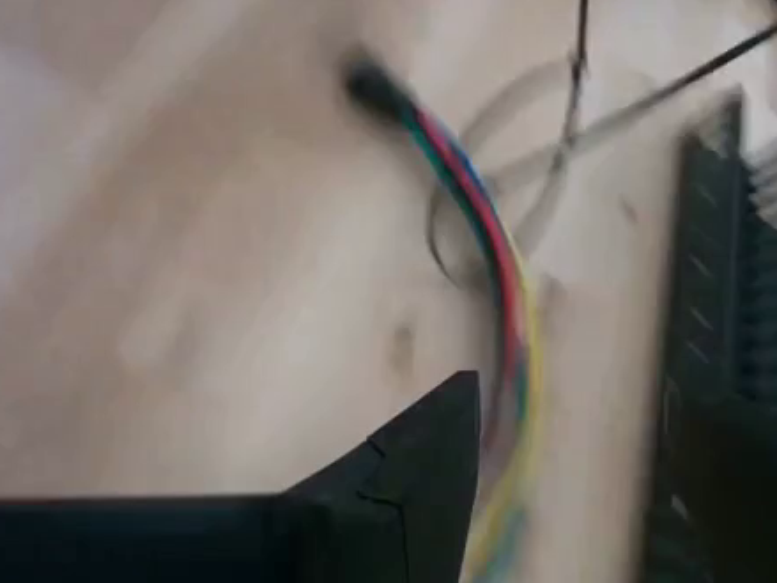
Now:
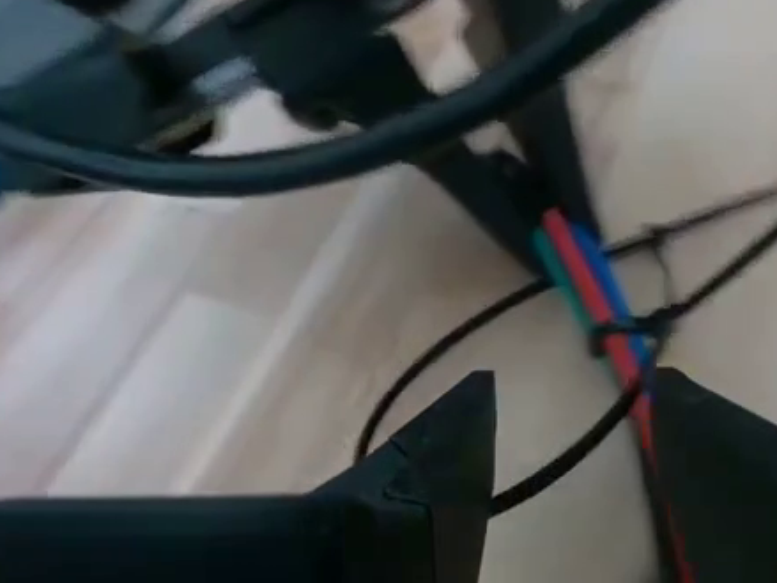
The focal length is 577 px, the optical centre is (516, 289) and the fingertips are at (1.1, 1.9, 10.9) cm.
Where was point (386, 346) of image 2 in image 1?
[212, 184]
